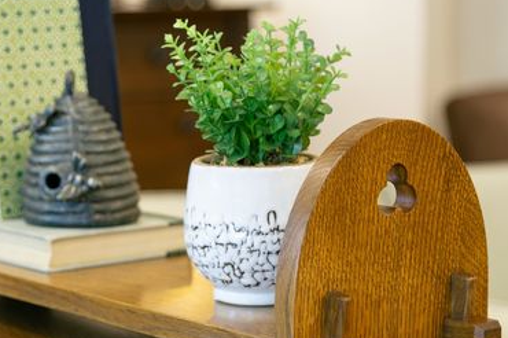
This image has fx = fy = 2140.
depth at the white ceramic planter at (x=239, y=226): 1.50m
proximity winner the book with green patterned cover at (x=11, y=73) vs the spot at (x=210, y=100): The spot at (x=210, y=100)
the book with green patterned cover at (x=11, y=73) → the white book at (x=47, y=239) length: 0.17m
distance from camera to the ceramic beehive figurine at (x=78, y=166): 1.69m
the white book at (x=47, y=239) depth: 1.66m
